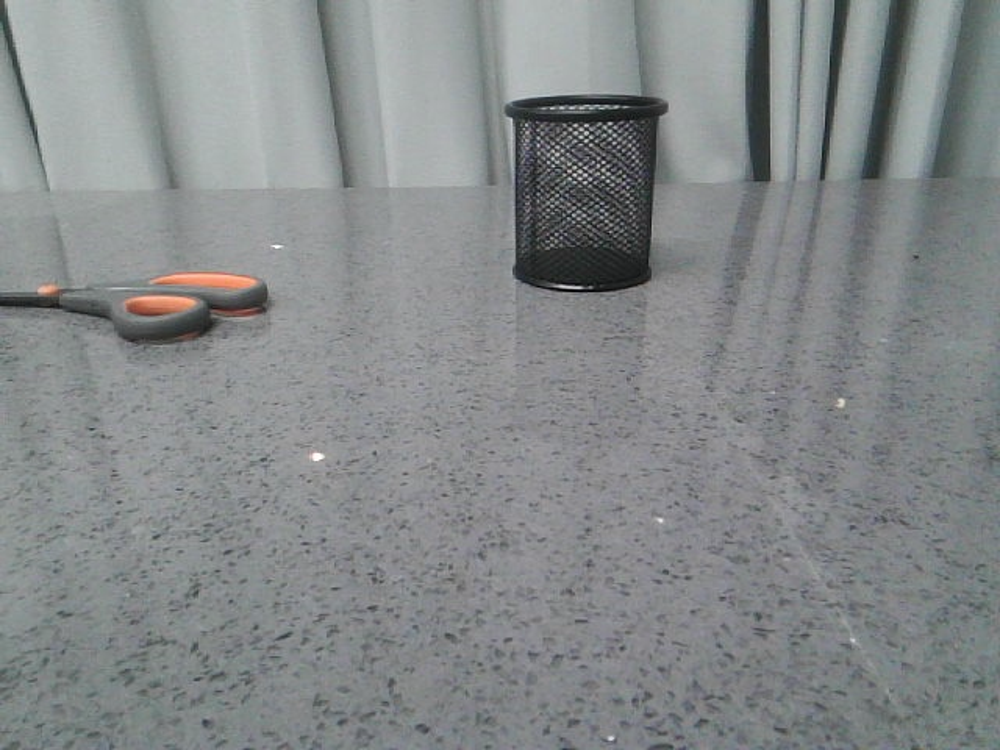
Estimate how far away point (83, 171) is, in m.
0.692
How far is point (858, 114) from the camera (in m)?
0.710
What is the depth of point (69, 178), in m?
0.694
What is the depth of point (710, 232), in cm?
75.4
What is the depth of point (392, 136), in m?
0.692
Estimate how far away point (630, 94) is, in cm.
67.2
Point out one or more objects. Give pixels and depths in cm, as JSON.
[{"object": "grey curtain", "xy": [194, 92], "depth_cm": 71.5}]
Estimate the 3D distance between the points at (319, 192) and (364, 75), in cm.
11.7
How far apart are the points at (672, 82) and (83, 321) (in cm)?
55.3
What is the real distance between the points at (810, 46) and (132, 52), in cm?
59.1
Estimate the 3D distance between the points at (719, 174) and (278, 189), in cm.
41.6
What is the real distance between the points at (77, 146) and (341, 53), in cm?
24.9
